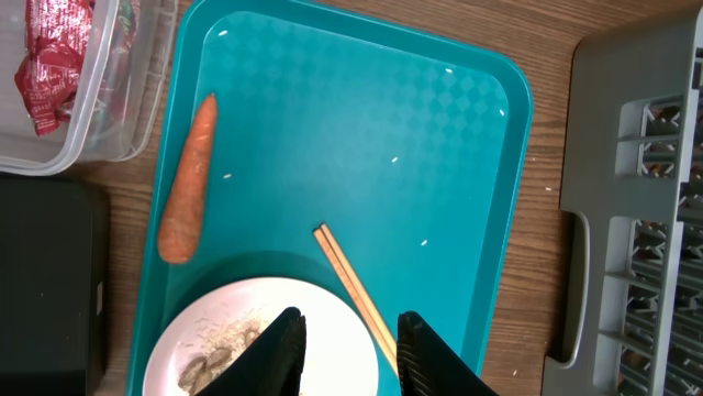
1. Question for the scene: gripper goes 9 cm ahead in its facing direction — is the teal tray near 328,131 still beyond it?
Yep.
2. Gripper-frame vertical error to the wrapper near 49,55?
Up by 5.6 cm.
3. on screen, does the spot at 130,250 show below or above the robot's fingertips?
Above.
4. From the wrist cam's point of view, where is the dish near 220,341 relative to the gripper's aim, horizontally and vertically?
Left by 10.6 cm, down by 15.6 cm.
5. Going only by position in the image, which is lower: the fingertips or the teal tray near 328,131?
The fingertips.
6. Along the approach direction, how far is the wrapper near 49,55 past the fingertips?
Approximately 16.6 cm.
